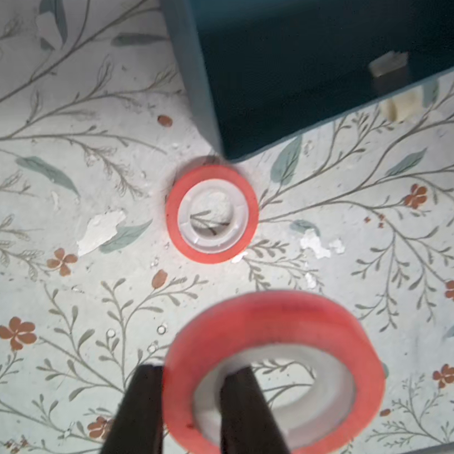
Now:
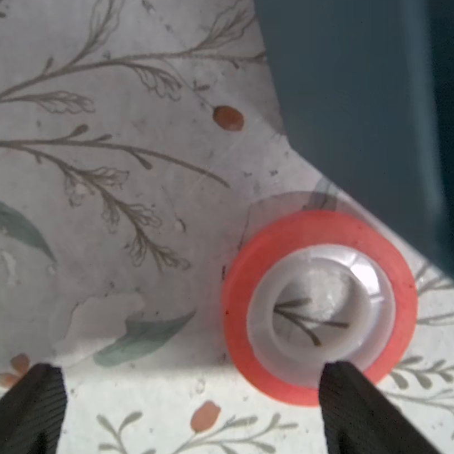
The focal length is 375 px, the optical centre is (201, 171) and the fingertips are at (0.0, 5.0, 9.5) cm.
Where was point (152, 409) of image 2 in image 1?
[131, 276]
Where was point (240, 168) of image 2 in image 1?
[171, 145]
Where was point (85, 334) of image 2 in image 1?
[94, 235]
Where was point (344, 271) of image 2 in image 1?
[225, 195]
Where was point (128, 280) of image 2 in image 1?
[117, 204]
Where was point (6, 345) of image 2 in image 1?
[52, 243]
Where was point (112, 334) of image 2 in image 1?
[108, 234]
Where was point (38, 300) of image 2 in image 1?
[69, 217]
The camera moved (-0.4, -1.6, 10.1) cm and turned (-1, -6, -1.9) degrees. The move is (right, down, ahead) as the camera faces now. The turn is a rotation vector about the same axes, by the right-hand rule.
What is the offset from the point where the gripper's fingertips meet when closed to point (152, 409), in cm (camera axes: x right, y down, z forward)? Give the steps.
Same point in image 1: (131, 276)
Lens distortion: small
With the camera's turn undone = (131, 276) rotated by (1, 6, 1.9) degrees = (168, 266)
Shift in y = 266 - 409 = -143 px
Pixels from centre = 266 - 171 = 95 px
Depth = (focal length · move down - pixels from centre · move ahead) / shift = (375 · (-1.6) - 95 · 10.1) / (-143) = (-600 - 959.5) / (-143) = -1559.5 / (-143) = 10.9 cm
Right of the camera ≈ -1.4 cm
Down from the camera ≈ 6.5 cm
Offset = (right, down, depth) - fingertips = (-1.4, 6.5, 10.9) - (0.0, 5.0, 9.5) = (-1.4, 1.5, 1.4) cm
Between the fingers? no
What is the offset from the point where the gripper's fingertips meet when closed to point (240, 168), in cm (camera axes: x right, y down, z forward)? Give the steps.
Same point in image 1: (171, 145)
Lens distortion: small
With the camera's turn undone = (171, 145) rotated by (1, 6, 1.9) degrees = (211, 138)
Shift in y = 138 - 168 = -30 px
Pixels from centre = 138 - 171 = -33 px
Depth = (focal length · move down - pixels from centre · move ahead) / shift = (375 · (-1.6) - (-33) · 10.1) / (-30) = (-600 - (-333.3)) / (-30) = -266.7 / (-30) = 8.9 cm
Right of the camera = (x - centre x) · depth / focal length = (240 - 201) · 8.9 / 375 = 0.9 cm
Down from the camera = (y - centre y) · depth / focal length = (168 - 171) · 8.9 / 375 = -0.1 cm
Offset = (right, down, depth) - fingertips = (0.9, -0.1, 8.9) - (0.0, 5.0, 9.5) = (0.9, -5.1, -0.6) cm
Between the fingers? no
